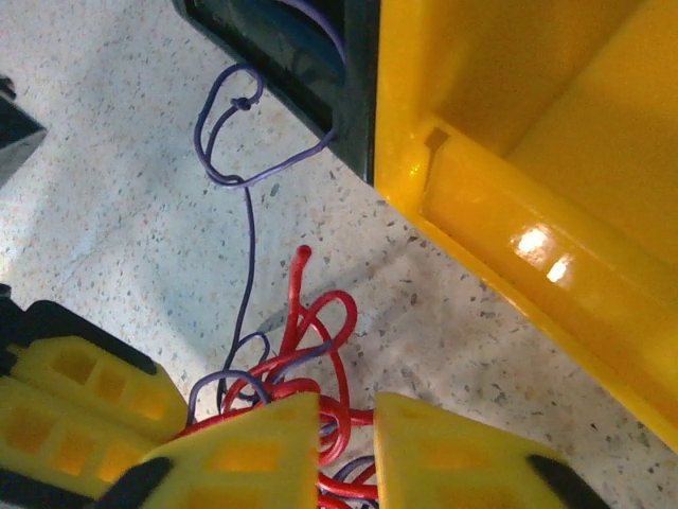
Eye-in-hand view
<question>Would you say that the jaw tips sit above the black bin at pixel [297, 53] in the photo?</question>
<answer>No.</answer>
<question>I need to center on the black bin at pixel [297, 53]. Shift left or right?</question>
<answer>I'd say left.</answer>
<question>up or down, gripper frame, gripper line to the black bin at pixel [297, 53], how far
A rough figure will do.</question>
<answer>I'd say 7 centimetres up.</answer>
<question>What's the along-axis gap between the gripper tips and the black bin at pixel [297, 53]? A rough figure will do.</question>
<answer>Around 4 centimetres to go.</answer>
